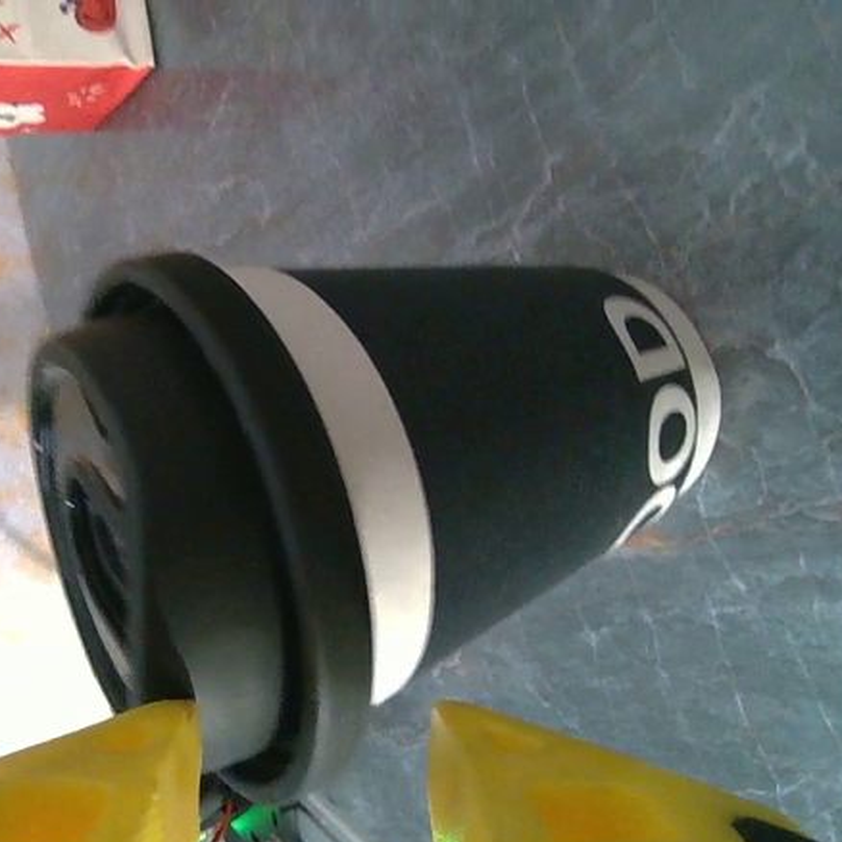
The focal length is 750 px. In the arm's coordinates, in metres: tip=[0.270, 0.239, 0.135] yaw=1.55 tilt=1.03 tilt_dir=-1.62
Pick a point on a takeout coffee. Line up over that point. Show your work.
Takeout coffee: at (462, 483)
Going straight down, the gripper lands at: (822, 502)
Gap right in the image ≈ -0.012 m
Gap up in the image ≈ 0.022 m
Image right, in the arm's axes = (cos(yaw), sin(yaw)) = (cos(1.55), sin(1.55)) = (0.021, 1.000)
Image up, in the arm's axes = (-sin(yaw), cos(yaw)) = (-1.000, 0.021)
Move = gap right × image right + gap up × image up = -0.012 × (0.021, 1.000) + 0.022 × (-1.000, 0.021) = (-0.022, -0.012) m
Goal = tip + move = (0.270, 0.239) + (-0.022, -0.012) = (0.248, 0.227) m
Distance to move = √((-0.022)² + (-0.012)²) = 0.025 m
Lined up to begin with (within 0.02 m)? 0.025 ≥ 0.02, so no
